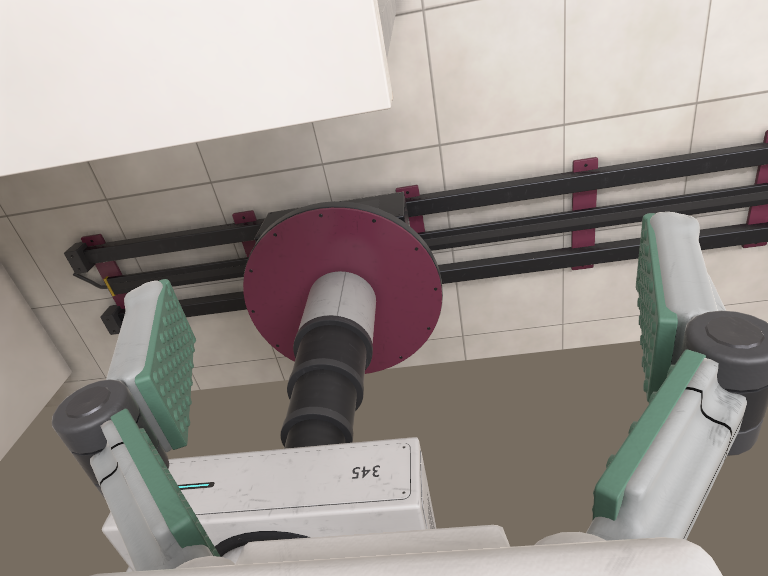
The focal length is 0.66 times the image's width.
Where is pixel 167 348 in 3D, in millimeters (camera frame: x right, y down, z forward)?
(-58, 16, 138)

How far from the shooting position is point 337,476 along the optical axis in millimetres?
613

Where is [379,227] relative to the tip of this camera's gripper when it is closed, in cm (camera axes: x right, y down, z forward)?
(-1.4, -12.9, 96.2)

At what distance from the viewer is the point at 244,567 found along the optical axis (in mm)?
61

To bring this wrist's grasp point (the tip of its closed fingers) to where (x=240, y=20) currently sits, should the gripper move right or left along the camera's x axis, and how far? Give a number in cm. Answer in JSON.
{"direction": "left", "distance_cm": 11.1}

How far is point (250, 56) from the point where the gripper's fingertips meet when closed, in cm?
31.4

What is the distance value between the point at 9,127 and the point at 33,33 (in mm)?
85

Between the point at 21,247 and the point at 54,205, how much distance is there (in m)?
0.19

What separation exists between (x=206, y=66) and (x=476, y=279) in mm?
1120

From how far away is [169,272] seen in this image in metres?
1.48

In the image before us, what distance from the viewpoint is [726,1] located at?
109.6cm

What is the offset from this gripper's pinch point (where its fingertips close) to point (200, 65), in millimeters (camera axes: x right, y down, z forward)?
(-147, -170, 243)

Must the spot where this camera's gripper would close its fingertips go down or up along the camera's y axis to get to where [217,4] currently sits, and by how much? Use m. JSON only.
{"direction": "up", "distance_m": 0.205}

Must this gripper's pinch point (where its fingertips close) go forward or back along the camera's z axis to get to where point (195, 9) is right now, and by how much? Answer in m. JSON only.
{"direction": "forward", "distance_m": 0.222}

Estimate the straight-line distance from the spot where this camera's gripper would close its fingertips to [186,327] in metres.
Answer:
0.07

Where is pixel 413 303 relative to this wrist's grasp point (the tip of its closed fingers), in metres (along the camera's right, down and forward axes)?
(0.065, 0.039, 1.065)

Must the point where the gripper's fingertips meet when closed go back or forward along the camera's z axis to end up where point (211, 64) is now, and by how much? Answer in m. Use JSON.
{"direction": "forward", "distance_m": 0.242}

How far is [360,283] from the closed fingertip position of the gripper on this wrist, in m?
1.01

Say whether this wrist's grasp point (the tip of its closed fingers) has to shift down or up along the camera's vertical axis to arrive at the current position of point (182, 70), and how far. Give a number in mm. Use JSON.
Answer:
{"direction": "up", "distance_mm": 168}

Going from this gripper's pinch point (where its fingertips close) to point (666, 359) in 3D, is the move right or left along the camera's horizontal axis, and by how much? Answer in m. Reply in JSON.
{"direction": "right", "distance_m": 0.055}
